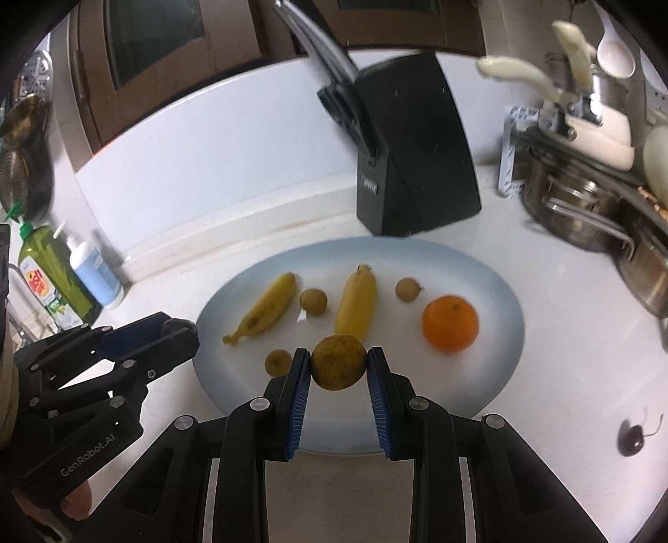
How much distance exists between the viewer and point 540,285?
0.227 m

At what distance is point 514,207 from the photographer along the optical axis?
34.5cm

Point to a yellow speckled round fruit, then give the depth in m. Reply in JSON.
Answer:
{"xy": [339, 362], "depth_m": 0.111}

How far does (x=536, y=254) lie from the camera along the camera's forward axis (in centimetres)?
26.2

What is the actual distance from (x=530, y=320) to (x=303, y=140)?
0.355 metres

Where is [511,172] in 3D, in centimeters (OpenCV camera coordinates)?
(29.0, -19.0, 32.6)

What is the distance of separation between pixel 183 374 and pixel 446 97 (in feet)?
1.341

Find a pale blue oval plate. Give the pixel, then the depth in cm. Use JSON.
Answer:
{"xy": [443, 393], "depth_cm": 17.0}

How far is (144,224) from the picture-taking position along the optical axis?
0.337 m

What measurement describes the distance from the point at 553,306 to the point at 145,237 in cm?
59.6

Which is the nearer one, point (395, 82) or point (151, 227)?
point (395, 82)

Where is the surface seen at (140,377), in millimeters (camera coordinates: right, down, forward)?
(-92, 42, 89)

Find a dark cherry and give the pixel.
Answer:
[631,437]

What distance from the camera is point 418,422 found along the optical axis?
0.070 metres

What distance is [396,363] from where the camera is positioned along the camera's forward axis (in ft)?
0.653

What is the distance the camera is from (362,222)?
355mm

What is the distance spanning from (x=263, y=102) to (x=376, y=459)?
0.402 metres

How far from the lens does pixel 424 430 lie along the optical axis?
0.210 feet

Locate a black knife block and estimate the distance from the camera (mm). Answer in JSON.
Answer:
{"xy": [411, 155], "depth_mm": 246}

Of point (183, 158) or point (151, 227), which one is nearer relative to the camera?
point (183, 158)

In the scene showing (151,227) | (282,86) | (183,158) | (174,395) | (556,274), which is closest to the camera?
(174,395)

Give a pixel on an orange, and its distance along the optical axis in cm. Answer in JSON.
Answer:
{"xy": [450, 323], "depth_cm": 17.7}
